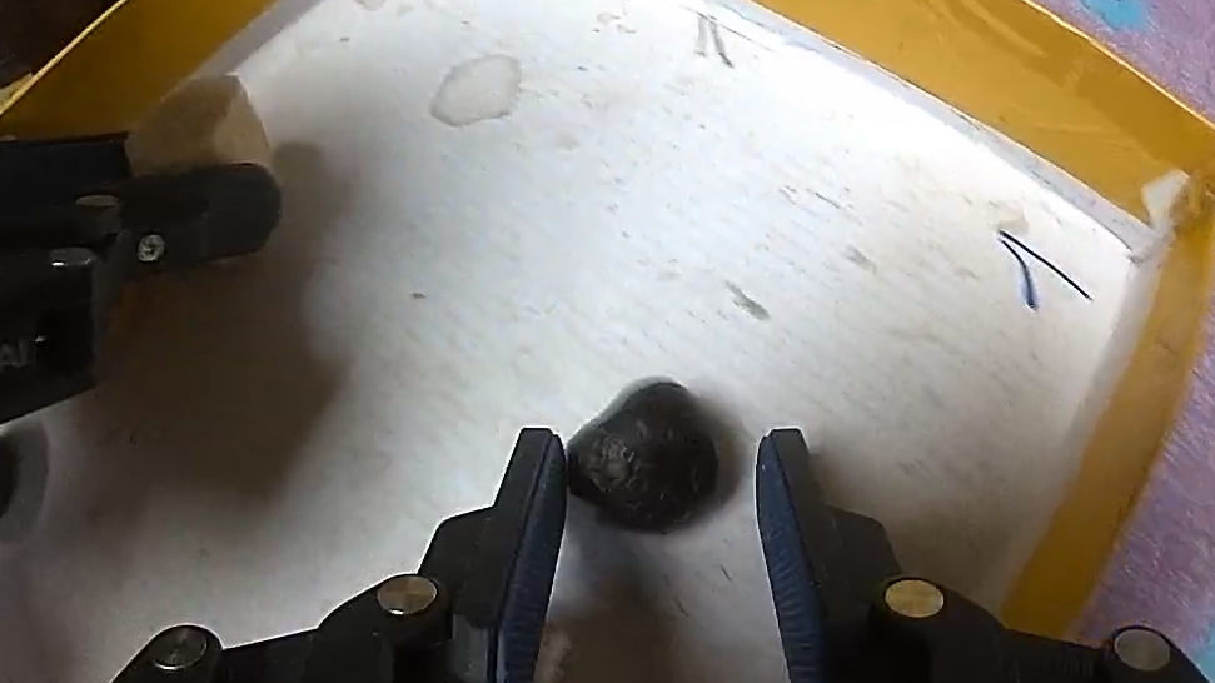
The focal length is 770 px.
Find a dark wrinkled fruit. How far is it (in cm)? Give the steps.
Pixel: (650, 458)
Edges: (593, 512), (710, 415)
Span in the image = sqrt((710 - 593)^2 + (512 - 415)^2) = 152 px
True span: about 2.4 cm
Distance from the camera = focal length * true span / span in the image = 770 * 2.4 / 152 = 12.2 cm
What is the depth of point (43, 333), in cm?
7.2
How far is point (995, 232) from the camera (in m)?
0.154
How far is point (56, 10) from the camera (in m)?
0.625
